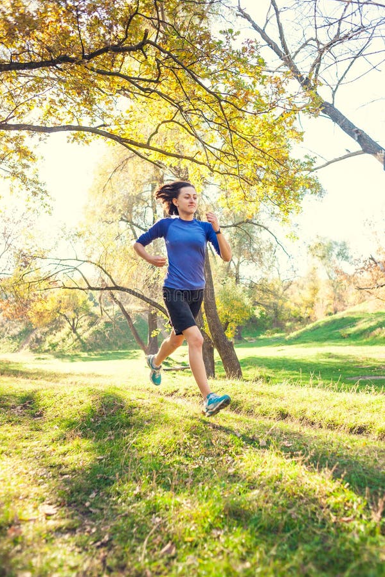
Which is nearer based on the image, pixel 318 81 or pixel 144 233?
pixel 144 233

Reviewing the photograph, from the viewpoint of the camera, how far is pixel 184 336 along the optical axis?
4016 mm

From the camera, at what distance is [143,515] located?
219 centimetres

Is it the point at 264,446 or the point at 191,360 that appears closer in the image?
the point at 264,446

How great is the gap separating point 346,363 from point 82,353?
2218 cm

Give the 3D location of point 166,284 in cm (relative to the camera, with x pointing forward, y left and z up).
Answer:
(407, 29, 4)

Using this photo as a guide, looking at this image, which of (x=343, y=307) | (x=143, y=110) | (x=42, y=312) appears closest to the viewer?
(x=143, y=110)

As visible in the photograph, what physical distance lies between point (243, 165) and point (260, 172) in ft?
1.12

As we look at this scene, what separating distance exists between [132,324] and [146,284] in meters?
2.29

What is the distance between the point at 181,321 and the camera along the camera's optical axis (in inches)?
155

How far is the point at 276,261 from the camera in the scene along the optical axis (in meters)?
12.6

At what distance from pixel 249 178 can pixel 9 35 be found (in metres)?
4.29

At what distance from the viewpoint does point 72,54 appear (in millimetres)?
5230

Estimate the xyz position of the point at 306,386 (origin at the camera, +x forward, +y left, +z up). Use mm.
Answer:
(7121, -2213, -1900)

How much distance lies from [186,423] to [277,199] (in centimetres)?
473

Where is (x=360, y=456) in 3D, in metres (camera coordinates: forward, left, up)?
(2.99, -1.37, -1.37)

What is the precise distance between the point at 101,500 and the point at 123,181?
634 inches

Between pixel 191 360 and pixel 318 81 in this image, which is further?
pixel 318 81

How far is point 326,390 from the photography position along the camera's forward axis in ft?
21.5

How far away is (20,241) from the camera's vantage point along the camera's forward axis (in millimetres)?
20785

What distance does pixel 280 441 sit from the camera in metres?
3.36

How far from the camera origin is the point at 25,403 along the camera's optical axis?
5367mm

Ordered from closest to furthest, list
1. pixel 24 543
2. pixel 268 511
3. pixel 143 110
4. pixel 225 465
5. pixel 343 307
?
pixel 24 543 → pixel 268 511 → pixel 225 465 → pixel 143 110 → pixel 343 307
